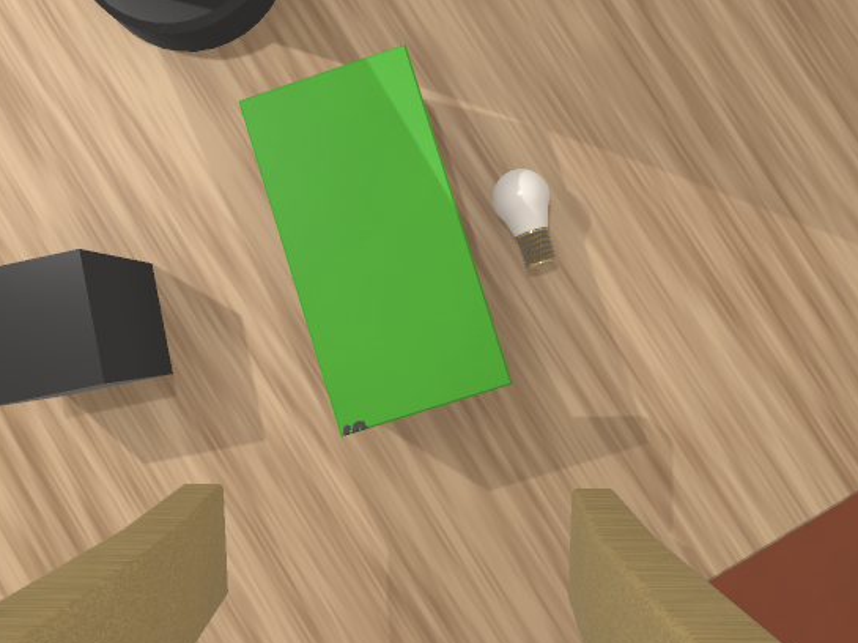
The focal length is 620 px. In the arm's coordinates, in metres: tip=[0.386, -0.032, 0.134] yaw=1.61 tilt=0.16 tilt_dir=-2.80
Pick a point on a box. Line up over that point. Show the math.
Box: pixel (375, 241)
Where the gripper would land: (446, 420)
Error right in the picture ≈ -0.022 m
Error up in the picture ≈ 0.070 m
Picture right, in the arm's axes = (cos(yaw), sin(yaw)) = (cos(1.61), sin(1.61)) = (-0.039, 0.999)
Picture up, in the arm's axes = (-sin(yaw), cos(yaw)) = (-0.999, -0.039)
Move = error right × picture right + error up × picture up = -0.022 × (-0.039, 0.999) + 0.070 × (-0.999, -0.039) = (-0.069, -0.025) m
Goal = tip + move = (0.386, -0.032) + (-0.069, -0.025) = (0.317, -0.057) m
Distance to move = √((-0.069)² + (-0.025)²) = 0.073 m
Lined up before moving (within 0.02 m)? 0.073 ≥ 0.02, so no
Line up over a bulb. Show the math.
Bulb: pixel (526, 213)
Where the gripper would land: (446, 420)
Error right in the picture ≈ 0.032 m
Error up in the picture ≈ 0.086 m
Picture right, in the arm's axes = (cos(yaw), sin(yaw)) = (cos(1.61), sin(1.61)) = (-0.039, 0.999)
Picture up, in the arm's axes = (-sin(yaw), cos(yaw)) = (-0.999, -0.039)
Move = error right × picture right + error up × picture up = 0.032 × (-0.039, 0.999) + 0.086 × (-0.999, -0.039) = (-0.087, 0.029) m
Goal = tip + move = (0.386, -0.032) + (-0.087, 0.029) = (0.299, -0.003) m
Distance to move = √((-0.087)² + 0.029²) = 0.092 m
Lined up before moving (within 0.02 m)? 0.092 ≥ 0.02, so no
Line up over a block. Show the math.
Block: pixel (59, 327)
Where the gripper would land: (446, 420)
Error right in the picture ≈ -0.140 m
Error up in the picture ≈ 0.040 m
Picture right, in the arm's axes = (cos(yaw), sin(yaw)) = (cos(1.61), sin(1.61)) = (-0.039, 0.999)
Picture up, in the arm's axes = (-sin(yaw), cos(yaw)) = (-0.999, -0.039)
Move = error right × picture right + error up × picture up = -0.140 × (-0.039, 0.999) + 0.040 × (-0.999, -0.039) = (-0.035, -0.141) m
Goal = tip + move = (0.386, -0.032) + (-0.035, -0.141) = (0.351, -0.173) m
Distance to move = √((-0.035)² + (-0.141)²) = 0.145 m
Lined up before moving (within 0.02 m)? 0.145 ≥ 0.02, so no
